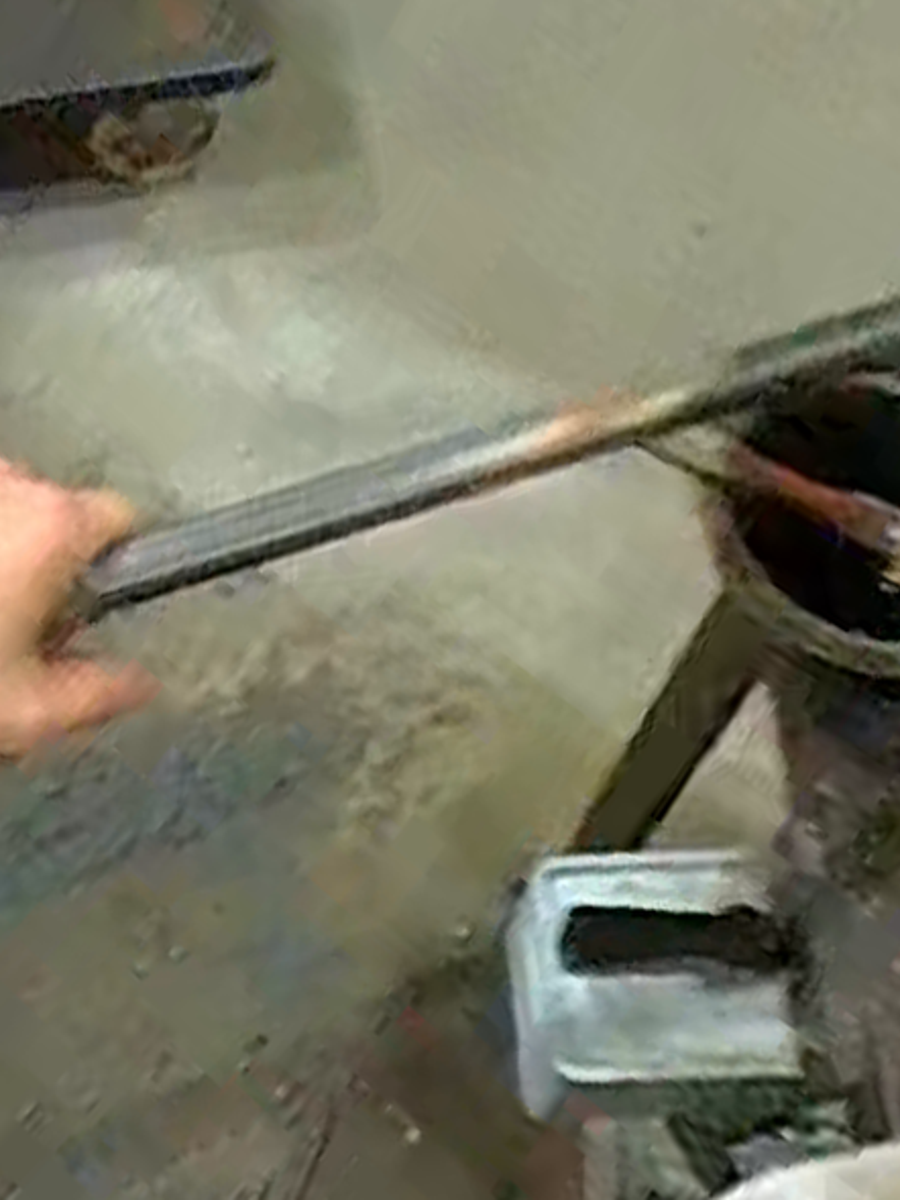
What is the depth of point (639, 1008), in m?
0.596
